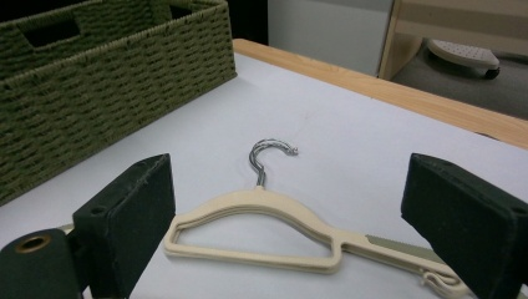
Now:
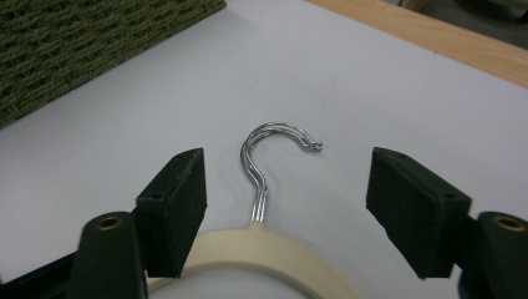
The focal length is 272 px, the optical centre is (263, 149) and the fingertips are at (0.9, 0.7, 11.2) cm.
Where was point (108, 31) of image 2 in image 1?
[167, 92]
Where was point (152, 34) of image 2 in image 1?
[191, 93]
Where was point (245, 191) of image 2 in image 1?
[253, 176]
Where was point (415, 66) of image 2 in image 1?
[358, 106]
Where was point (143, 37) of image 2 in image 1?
[186, 96]
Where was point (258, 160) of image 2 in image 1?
[260, 160]
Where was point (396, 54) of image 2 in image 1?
[347, 99]
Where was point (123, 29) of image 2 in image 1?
[175, 91]
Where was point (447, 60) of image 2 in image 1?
[379, 102]
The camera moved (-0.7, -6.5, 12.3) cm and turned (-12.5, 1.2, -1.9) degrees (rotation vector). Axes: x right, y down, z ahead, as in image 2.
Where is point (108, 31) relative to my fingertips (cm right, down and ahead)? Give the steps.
Match in image 1: (167, 92)
Lens distortion: small
Without the rotation = (167, 92) rotated by (12.5, -1.2, 1.9) degrees = (156, 22)
Disparity in x = 156 - 108 = 48 px
Pixels from centre = 156 - 263 = -107 px
Depth = (focal length * move right - pixels from centre * move ahead) / disparity = (272 * (-0.7) - (-107) * 12.3) / 48 = (-190.4 - (-1316.1)) / 48 = 1125.7 / 48 = 23.5 cm
Right of the camera ~ -13.5 cm
Down from the camera ~ -10.3 cm
From the fingertips = (right, down, depth) - fingertips = (-13.5, -10.3, 23.5) - (0.9, 0.7, 11.2) = (-14.4, -11.0, 12.3) cm
Between the fingers? no
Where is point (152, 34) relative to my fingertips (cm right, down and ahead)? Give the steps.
Match in image 1: (191, 93)
Lens distortion: small
Without the rotation = (191, 93) rotated by (12.5, -1.2, 1.9) degrees = (182, 24)
Disparity in x = 182 - 152 = 30 px
Pixels from centre = 182 - 263 = -81 px
Depth = (focal length * move right - pixels from centre * move ahead) / disparity = (272 * (-0.7) - (-81) * 12.3) / 30 = (-190.4 - (-996.3)) / 30 = 805.9 / 30 = 26.9 cm
Right of the camera ~ -11.1 cm
Down from the camera ~ -11.5 cm
From the fingertips = (right, down, depth) - fingertips = (-11.1, -11.5, 26.9) - (0.9, 0.7, 11.2) = (-12.0, -12.2, 15.7) cm
Between the fingers? no
